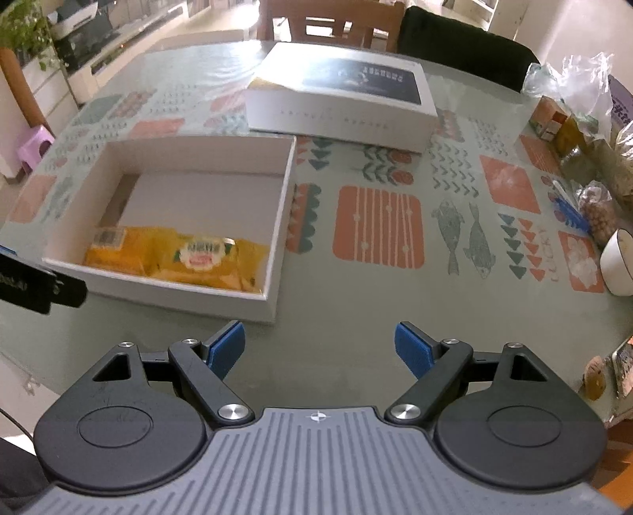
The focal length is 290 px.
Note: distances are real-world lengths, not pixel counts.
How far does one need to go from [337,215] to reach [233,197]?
119mm

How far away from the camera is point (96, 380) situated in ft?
0.197

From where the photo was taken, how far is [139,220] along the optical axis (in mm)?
295

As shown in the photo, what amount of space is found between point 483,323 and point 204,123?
1.511 feet

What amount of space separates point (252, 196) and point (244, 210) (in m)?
0.021

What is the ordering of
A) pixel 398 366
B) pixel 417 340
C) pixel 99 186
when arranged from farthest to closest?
1. pixel 99 186
2. pixel 398 366
3. pixel 417 340

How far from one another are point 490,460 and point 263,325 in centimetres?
24.0

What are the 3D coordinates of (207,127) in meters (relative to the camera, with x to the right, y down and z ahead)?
(-0.171, -0.190, 0.389)

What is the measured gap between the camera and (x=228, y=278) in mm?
231

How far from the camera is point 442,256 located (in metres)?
0.309

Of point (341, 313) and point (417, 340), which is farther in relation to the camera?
point (341, 313)

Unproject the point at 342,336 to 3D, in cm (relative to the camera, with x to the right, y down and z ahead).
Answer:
(1.9, 7.5, 26.1)

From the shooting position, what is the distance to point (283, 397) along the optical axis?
0.231 meters

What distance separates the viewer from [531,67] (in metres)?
0.422

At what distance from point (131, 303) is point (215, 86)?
0.406 m

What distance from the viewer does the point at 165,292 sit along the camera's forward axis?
213 mm

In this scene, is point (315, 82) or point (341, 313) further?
point (315, 82)

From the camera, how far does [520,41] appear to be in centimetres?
82.7

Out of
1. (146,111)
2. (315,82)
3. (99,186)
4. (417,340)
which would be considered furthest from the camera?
(146,111)

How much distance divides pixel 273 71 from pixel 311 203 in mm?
207

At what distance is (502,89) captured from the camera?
1.850 ft

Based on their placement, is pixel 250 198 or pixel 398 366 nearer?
pixel 398 366

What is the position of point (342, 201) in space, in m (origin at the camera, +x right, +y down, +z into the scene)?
(0.024, -0.061, 0.334)
